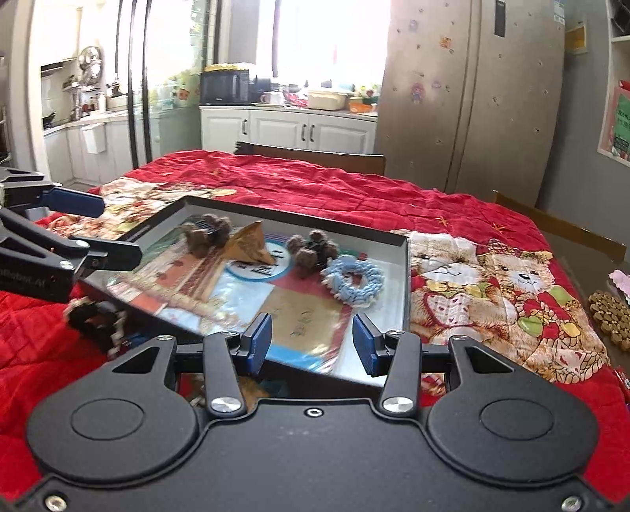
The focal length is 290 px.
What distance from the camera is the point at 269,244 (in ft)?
1.19

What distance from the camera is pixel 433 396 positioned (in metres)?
0.20

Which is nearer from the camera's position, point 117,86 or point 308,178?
point 308,178

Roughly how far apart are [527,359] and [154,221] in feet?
1.55

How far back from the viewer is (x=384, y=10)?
1.59 m

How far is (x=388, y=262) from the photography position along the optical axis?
345mm

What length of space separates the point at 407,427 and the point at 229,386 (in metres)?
0.04

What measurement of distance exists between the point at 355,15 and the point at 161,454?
96.89 inches

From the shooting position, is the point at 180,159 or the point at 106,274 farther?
the point at 180,159

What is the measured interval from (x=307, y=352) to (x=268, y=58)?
8.075 feet

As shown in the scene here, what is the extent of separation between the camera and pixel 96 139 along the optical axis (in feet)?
7.09

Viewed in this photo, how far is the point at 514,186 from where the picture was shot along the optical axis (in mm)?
1196

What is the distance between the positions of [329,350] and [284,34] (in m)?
2.52

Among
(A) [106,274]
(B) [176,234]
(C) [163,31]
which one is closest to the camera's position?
(A) [106,274]

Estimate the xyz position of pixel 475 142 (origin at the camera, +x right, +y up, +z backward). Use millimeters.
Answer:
(777, 504, -1185)

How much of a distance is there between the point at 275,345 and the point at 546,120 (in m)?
1.55

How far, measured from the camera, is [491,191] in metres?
1.25

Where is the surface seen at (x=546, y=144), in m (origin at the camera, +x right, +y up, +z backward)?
(1.147, 0.511, -1.037)

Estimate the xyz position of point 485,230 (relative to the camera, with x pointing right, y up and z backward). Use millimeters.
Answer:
(301, 31, -450)

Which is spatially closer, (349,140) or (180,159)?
(180,159)

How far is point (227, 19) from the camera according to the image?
185.0cm

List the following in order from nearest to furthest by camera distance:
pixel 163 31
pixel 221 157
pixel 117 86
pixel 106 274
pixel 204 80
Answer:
1. pixel 106 274
2. pixel 221 157
3. pixel 163 31
4. pixel 204 80
5. pixel 117 86

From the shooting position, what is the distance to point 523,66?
0.91m
